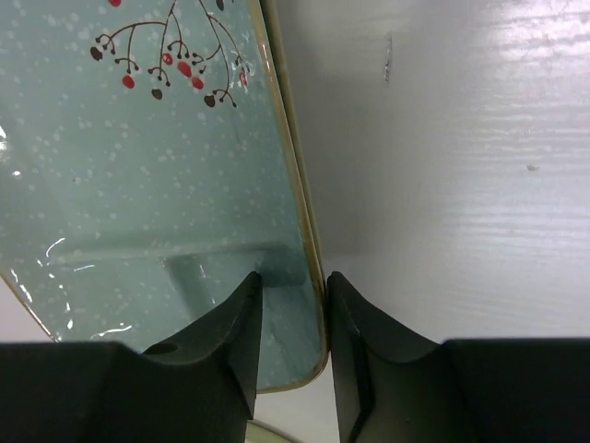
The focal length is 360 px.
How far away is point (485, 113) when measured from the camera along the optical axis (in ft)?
0.36

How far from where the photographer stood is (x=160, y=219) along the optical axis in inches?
5.39

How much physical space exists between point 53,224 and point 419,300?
0.15 meters

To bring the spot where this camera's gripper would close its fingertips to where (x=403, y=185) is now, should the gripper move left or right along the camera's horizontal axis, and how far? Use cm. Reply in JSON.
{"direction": "right", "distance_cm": 3.9}

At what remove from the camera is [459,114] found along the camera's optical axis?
111 millimetres

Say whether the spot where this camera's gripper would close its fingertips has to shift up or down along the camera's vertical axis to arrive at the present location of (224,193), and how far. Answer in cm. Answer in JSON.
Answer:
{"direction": "up", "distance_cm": 3.4}

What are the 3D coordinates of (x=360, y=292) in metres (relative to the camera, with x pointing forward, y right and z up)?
(0.158, 0.027, -0.030)

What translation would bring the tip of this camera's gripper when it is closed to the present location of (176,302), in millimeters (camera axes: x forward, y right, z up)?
(4, -50, -10)

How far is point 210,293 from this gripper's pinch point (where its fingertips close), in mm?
35

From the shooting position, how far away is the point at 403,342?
75 mm

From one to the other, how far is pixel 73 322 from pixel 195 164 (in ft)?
0.34

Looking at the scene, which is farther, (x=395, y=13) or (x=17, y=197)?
(x=17, y=197)

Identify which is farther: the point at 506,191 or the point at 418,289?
the point at 418,289

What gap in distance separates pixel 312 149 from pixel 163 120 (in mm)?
51

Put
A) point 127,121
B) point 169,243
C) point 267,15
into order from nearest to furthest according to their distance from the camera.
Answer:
point 267,15
point 127,121
point 169,243

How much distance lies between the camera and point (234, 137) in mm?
117

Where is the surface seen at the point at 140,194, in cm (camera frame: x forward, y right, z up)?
(13.3, -5.9, 1.1)

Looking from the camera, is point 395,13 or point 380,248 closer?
point 395,13

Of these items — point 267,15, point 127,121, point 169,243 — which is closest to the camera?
point 267,15

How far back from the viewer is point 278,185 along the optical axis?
0.12m

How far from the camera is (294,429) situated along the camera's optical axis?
0.751 feet

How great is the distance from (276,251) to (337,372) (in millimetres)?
46

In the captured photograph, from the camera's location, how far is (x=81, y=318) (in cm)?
16.5

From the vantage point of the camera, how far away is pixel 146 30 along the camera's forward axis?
0.339ft

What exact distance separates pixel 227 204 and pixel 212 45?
0.05m

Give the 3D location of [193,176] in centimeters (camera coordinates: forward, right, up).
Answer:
(12.6, -3.7, 1.6)
